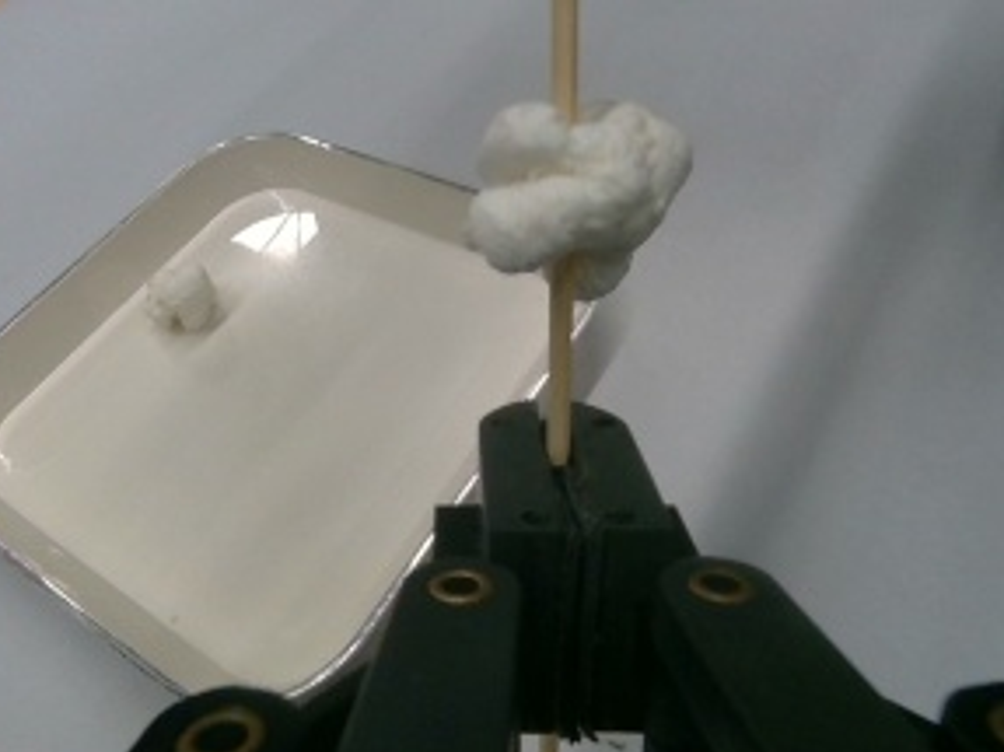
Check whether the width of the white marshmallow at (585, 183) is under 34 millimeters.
Yes.

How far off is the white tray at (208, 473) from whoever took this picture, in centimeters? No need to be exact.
20 centimeters.

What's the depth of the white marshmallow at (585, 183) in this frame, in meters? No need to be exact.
0.09 meters.

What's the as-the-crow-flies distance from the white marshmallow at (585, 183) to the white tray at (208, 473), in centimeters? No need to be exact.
15 centimeters.

